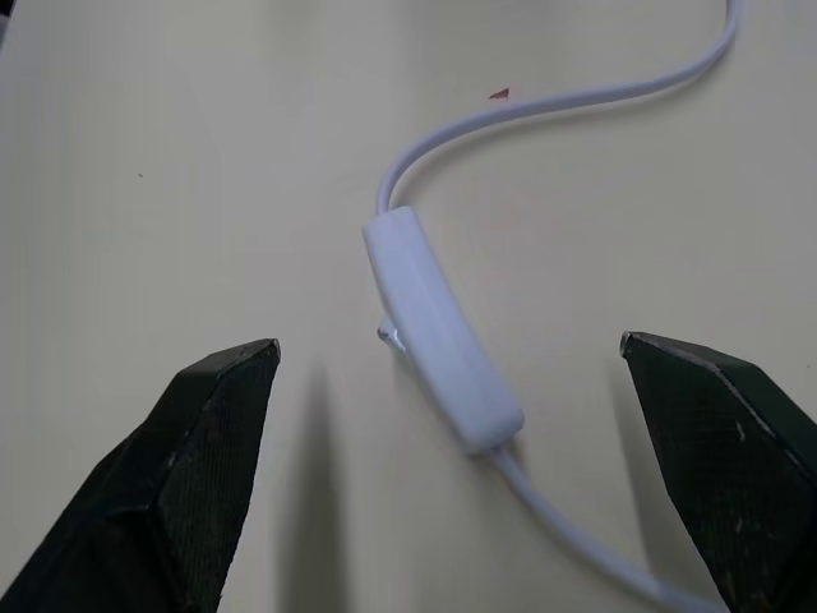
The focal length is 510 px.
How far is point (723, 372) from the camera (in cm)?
7.3
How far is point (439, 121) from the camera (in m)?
0.15
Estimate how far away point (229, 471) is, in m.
0.08
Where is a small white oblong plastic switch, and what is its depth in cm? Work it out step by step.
Pixel: (464, 382)
Opposite edges: (375, 218), (497, 443)
Apparent span = √((497 − 375)² + (443 − 218)²) = 256 px
Actual span ≈ 5.7 cm
Depth = focal length × actual span ÷ apparent span = 510 × 5.7 ÷ 256 = 11.4 cm
